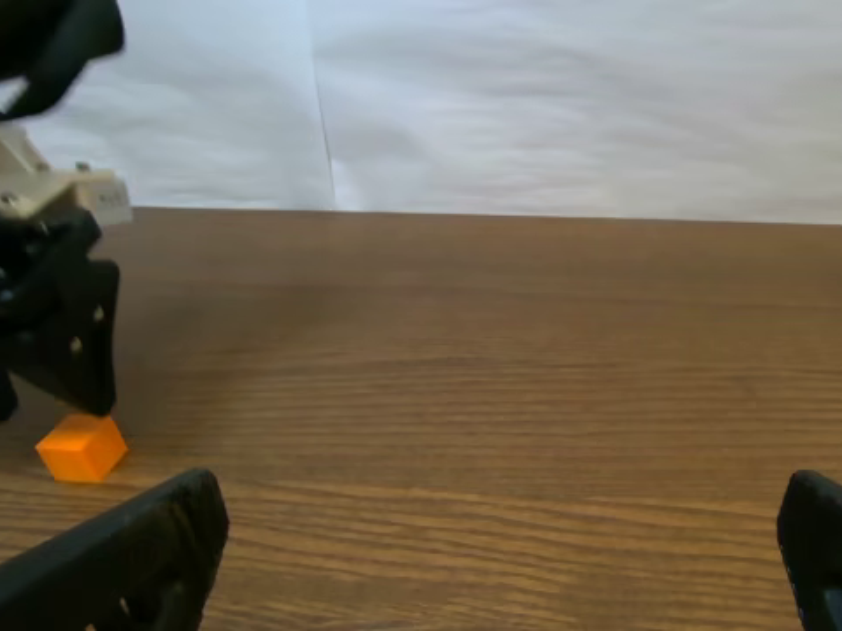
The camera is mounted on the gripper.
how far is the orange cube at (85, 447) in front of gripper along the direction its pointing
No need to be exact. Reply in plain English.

Around 160 millimetres forward.

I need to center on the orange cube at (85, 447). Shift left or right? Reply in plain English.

The orange cube at (85, 447)? left.

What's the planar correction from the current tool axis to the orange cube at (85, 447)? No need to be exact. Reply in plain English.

Go 227 millimetres left and 131 millimetres down.

